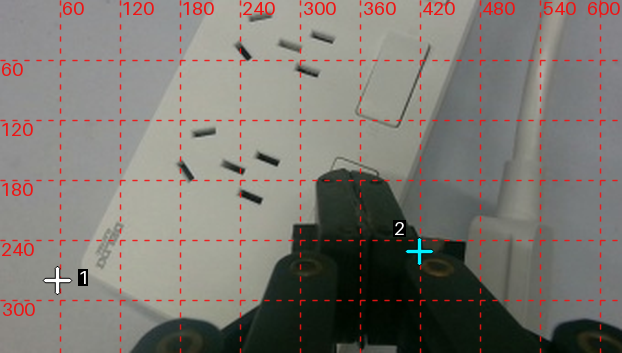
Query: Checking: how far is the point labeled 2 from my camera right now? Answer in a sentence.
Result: From the lens, the point labeled 2 is about 7.7 cm away.
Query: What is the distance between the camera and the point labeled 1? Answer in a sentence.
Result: The point labeled 1 sits 15.1 cm from the camera.
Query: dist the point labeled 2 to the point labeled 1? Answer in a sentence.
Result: From the point labeled 2 to the point labeled 1 it is 14.2 cm.
